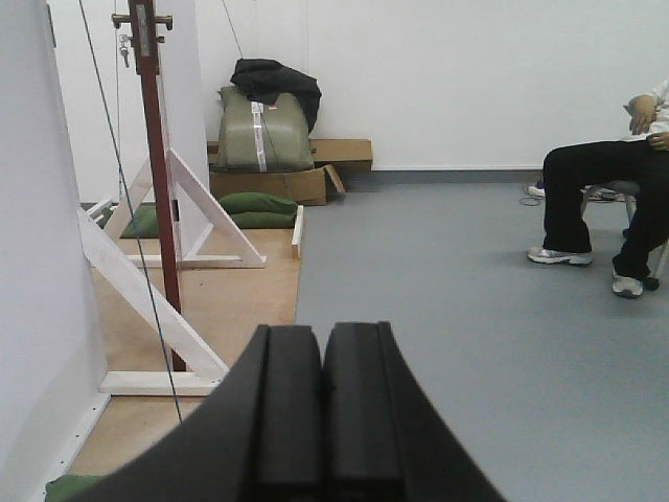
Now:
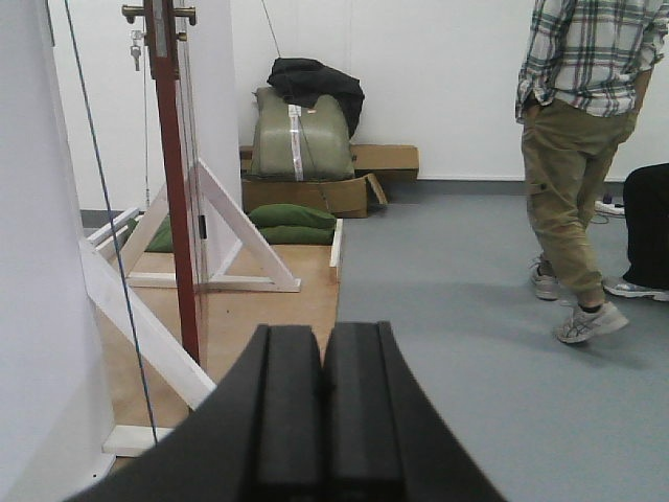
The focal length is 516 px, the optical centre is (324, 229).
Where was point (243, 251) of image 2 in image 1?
[213, 233]
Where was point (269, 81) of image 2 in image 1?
[232, 80]
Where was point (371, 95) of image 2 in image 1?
[328, 93]
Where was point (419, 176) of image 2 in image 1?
[374, 167]
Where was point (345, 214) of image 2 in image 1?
[306, 202]
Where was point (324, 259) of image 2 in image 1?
[287, 240]
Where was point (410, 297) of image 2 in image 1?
[363, 269]
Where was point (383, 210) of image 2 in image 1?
[341, 198]
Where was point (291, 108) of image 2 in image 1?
[253, 105]
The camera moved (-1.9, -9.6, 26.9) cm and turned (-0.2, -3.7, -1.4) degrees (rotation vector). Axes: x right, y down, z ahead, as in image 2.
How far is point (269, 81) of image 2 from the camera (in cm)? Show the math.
Match in image 1: (232, 80)
Lens distortion: small
Without the rotation = (232, 80) rotated by (0.2, 3.7, 1.4) degrees = (270, 78)
Disparity in y = 78 - 81 = -3 px, too small to triangulate
Depth by eye ~ 322.0 cm
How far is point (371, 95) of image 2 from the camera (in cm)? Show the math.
Match in image 1: (328, 93)
Lens distortion: small
Without the rotation = (328, 93) rotated by (0.2, 3.7, 1.4) degrees = (365, 91)
Disparity in x = 365 - 371 = -6 px, too small to triangulate
Depth by eye ~ 347.6 cm
